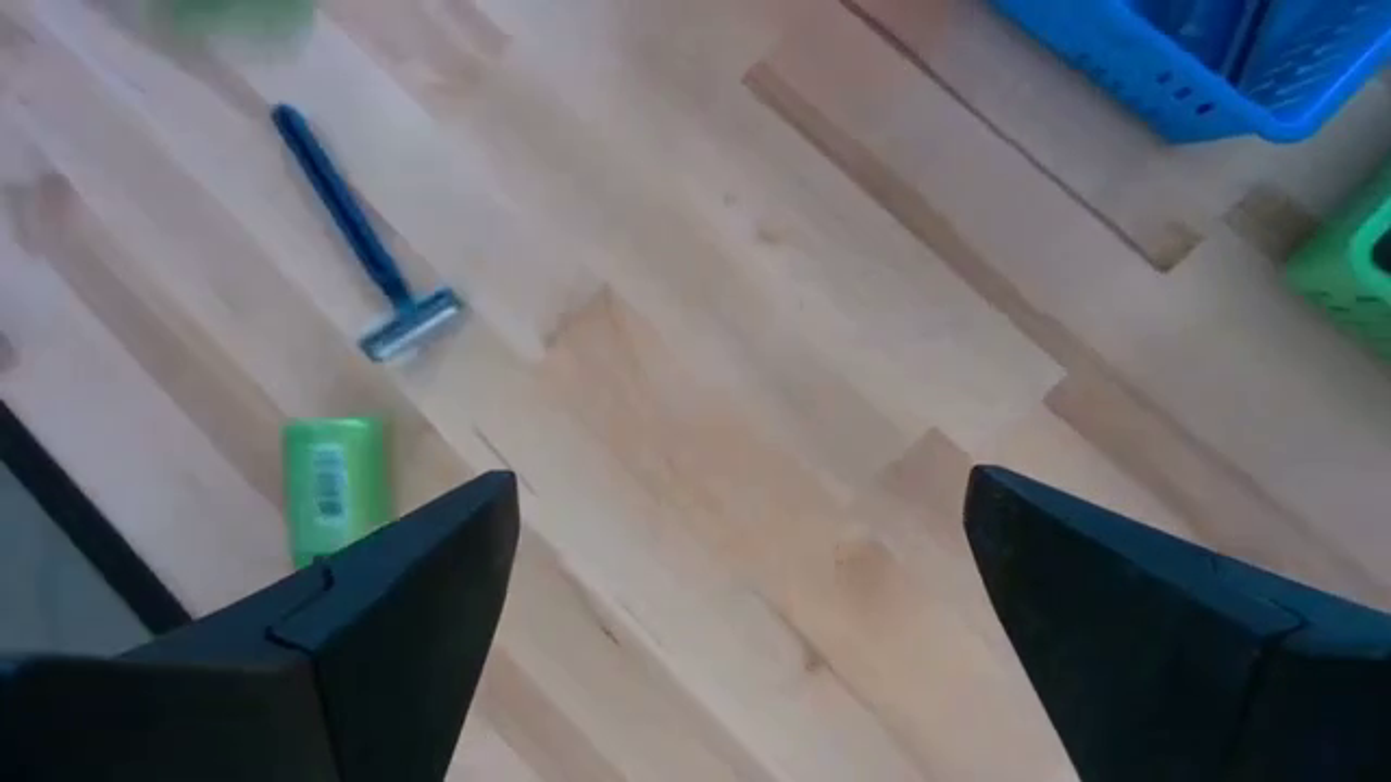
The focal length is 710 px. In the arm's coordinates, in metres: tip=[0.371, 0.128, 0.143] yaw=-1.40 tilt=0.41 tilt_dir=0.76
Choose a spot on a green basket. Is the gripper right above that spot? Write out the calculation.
Green basket: at (1335, 274)
Going straight down, the gripper lands at: (822, 433)
Gap right in the image ≈ 0.142 m
Gap up in the image ≈ 0.050 m
Image right, in the arm's axes = (cos(yaw), sin(yaw)) = (cos(-1.40), sin(-1.40)) = (0.170, -0.985)
Image up, in the arm's axes = (-sin(yaw), cos(yaw)) = (0.985, 0.170)
Move = gap right * image right + gap up * image up = 0.142 * (0.170, -0.985) + 0.050 * (0.985, 0.170) = (0.073, -0.131) m
Target = tip + move = (0.371, 0.128) + (0.073, -0.131) = (0.444, -0.003) m
Distance to move = sqrt(0.073^2 + (-0.131)^2) = 0.150 m
Lined up (within 0.02 m)? 0.150 >= 0.02, so no
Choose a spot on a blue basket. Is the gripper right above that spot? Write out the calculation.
Blue basket: at (1320, 46)
Going straight down, the gripper lands at: (822, 433)
Gap right in the image ≈ 0.140 m
Gap up in the image ≈ 0.115 m
Image right, in the arm's axes = (cos(yaw), sin(yaw)) = (cos(-1.40), sin(-1.40)) = (0.170, -0.985)
Image up, in the arm's axes = (-sin(yaw), cos(yaw)) = (0.985, 0.170)
Move = gap right * image right + gap up * image up = 0.140 * (0.170, -0.985) + 0.115 * (0.985, 0.170) = (0.137, -0.118) m
Target = tip + move = (0.371, 0.128) + (0.137, -0.118) = (0.508, 0.010) m
Distance to move = sqrt(0.137^2 + (-0.118)^2) = 0.181 m
Lined up (within 0.02 m)? 0.181 >= 0.02, so no
